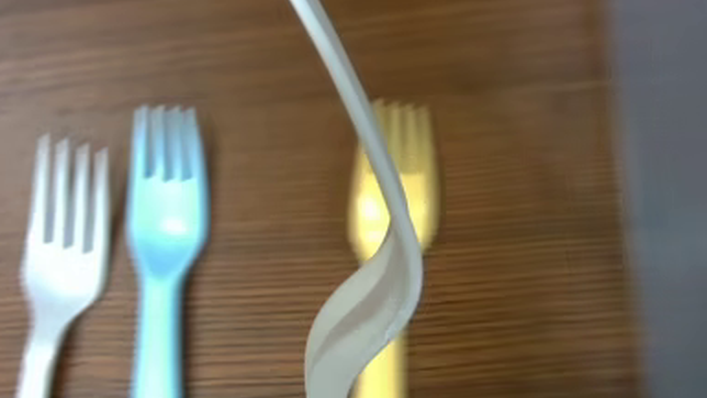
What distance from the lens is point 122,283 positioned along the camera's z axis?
20.1 centimetres

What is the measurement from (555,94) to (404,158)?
5.7cm

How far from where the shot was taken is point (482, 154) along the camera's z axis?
0.686 feet

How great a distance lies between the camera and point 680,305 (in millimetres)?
215

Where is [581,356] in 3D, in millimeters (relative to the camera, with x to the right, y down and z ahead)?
(82, 57, 213)

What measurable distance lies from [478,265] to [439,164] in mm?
38

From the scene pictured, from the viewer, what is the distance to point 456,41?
0.207 metres

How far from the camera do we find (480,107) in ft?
0.684

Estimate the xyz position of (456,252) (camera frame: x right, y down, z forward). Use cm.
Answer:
(3.6, 1.9, 20.9)

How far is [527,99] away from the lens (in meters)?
0.209

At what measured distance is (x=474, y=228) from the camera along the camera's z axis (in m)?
0.210

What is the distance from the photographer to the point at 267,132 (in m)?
0.204

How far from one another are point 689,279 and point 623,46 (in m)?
0.085

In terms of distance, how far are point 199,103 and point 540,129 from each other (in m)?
0.117

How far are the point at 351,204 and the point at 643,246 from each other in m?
0.105

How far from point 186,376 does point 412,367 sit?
80 millimetres

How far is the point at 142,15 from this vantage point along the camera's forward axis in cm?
20.0

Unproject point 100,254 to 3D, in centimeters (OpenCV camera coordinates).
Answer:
(-8.6, 1.9, 19.8)
